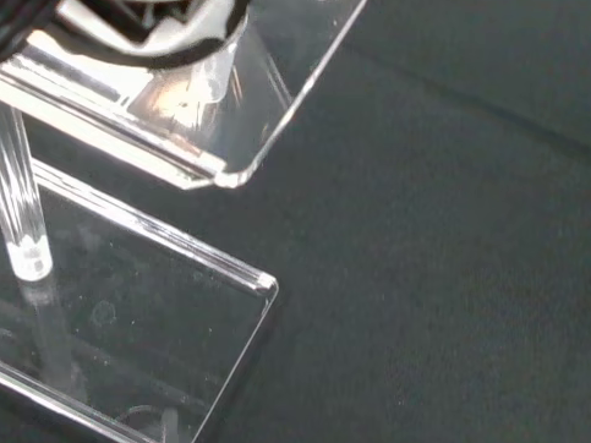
Tell me the distance between the camera and the point at <111, 97>.
1: 16 centimeters
2: 8 centimeters

1: 16 centimeters

Tell me the distance between the camera and the point at <350, 168>.
1: 25 centimeters
2: 40 centimeters

2: 40 centimeters

What's the straight distance from the point at <401, 255> over to the point at <350, 168>?
1: 6 centimeters
2: 3 centimeters
3: 4 centimeters

1: 6 centimeters

The point at <348, 152> is how far from the camera?
1: 87 centimeters
2: 40 centimeters

2: 40 centimeters

Relative to the camera, is the point at <356, 290> farther off than the point at <384, 141>?
1: No
2: Yes

1: No

What's the distance to the point at <509, 302> from the camera position?
1: 17 centimeters
2: 37 centimeters
3: 8 centimeters
4: 80 centimeters

2: 37 centimeters

How far away from the viewer does the point at <401, 255> sit?
1: 37 centimeters
2: 65 centimeters

1: 37 centimeters

